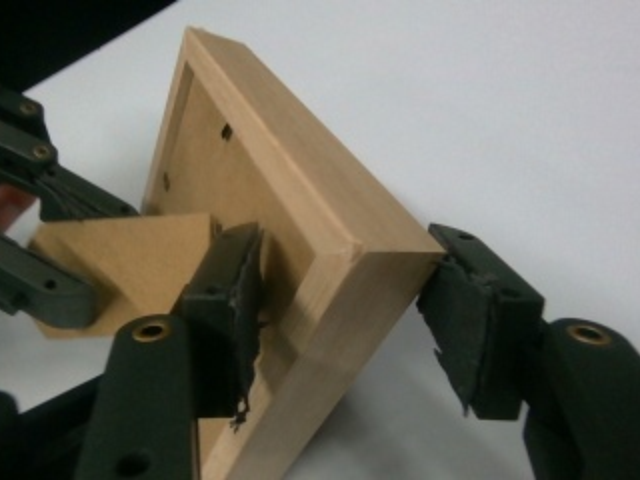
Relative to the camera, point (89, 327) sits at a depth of 135 mm.
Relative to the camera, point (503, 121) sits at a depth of 231 mm.
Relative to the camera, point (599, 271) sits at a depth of 170 mm.
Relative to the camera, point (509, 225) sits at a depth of 192 mm.
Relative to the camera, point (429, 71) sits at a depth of 273 mm.
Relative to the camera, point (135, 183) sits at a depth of 278 mm.
